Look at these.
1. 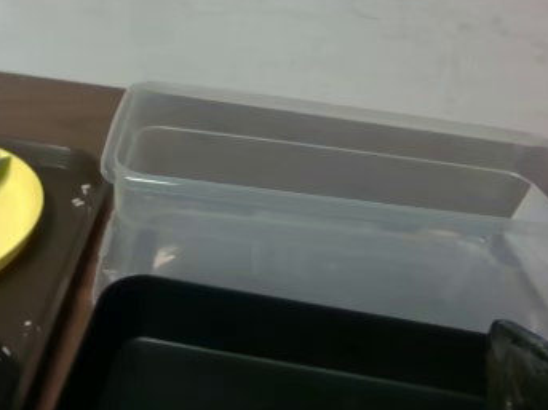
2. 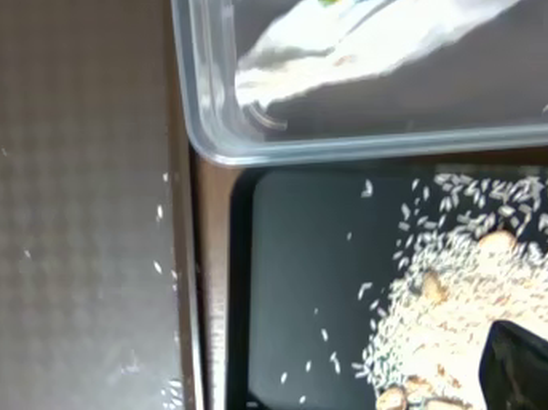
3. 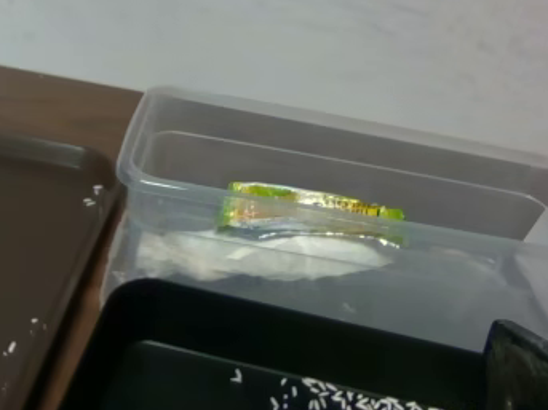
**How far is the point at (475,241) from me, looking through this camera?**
In this image, the depth of the point at (475,241) is roughly 28.6 centimeters.

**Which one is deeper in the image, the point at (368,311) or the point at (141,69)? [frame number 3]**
Between the point at (141,69) and the point at (368,311), the greater distance from the camera belongs to the point at (141,69).

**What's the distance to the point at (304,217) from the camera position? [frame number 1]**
The camera sees the point at (304,217) at a depth of 27.4 centimeters.

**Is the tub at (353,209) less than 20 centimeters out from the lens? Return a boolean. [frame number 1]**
false

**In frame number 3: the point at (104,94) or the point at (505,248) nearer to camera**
Of the point at (104,94) and the point at (505,248), the lower depth value goes to the point at (505,248).

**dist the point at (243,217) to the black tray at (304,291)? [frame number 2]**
The actual distance between the point at (243,217) and the black tray at (304,291) is close to 5.8 centimeters.

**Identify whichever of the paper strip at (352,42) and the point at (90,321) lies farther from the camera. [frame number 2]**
Of the paper strip at (352,42) and the point at (90,321), the one with the larger depth is the point at (90,321).

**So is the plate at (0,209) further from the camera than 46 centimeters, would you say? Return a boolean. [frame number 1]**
false

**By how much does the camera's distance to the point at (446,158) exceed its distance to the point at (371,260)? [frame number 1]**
The extra depth of the point at (446,158) over the point at (371,260) is 11.3 centimeters.

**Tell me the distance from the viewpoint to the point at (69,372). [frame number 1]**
The point at (69,372) lies at roughly 22.7 centimeters from the camera.

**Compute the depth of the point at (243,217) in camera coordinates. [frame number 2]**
The point at (243,217) appears at a camera distance of 31.5 centimeters.

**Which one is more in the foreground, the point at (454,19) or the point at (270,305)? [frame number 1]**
Between the point at (454,19) and the point at (270,305), the one that comes first in depth is the point at (270,305).

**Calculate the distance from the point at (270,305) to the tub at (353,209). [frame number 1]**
The 3D distance between the point at (270,305) and the tub at (353,209) comes to 7.1 centimeters.

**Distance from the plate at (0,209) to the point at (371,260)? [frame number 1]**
The actual distance between the point at (371,260) and the plate at (0,209) is close to 25.1 centimeters.

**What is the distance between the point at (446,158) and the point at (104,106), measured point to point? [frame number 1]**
The point at (446,158) and the point at (104,106) are 34.9 centimeters apart.

